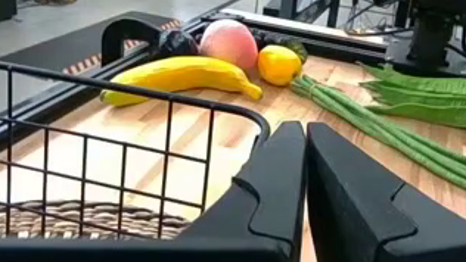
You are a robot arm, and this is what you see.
Locate the lemon @ [280, 64] first; is the yellow banana @ [174, 74] on its left or right side in the image?
Answer: Left.
If the gripper fingers can only open to 3 cm, is the lemon @ [280, 64] too wide to fit between them? Reply YES or NO.
Answer: YES.
